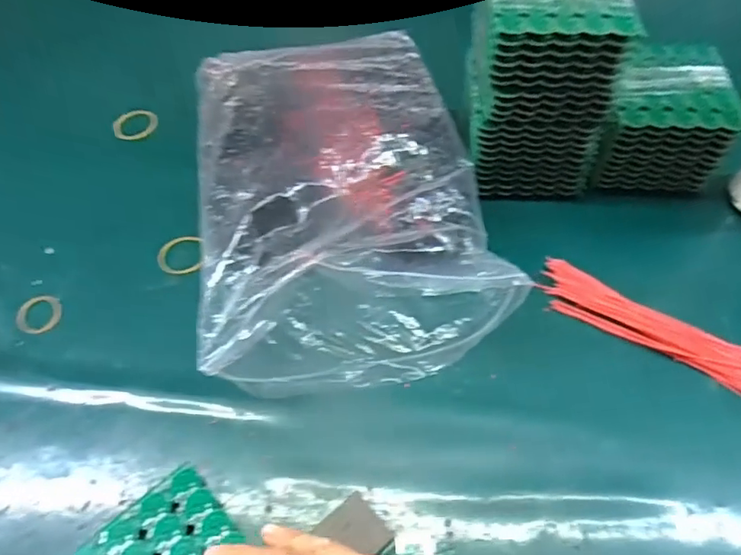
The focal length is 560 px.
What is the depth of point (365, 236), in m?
0.410
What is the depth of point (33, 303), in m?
0.420
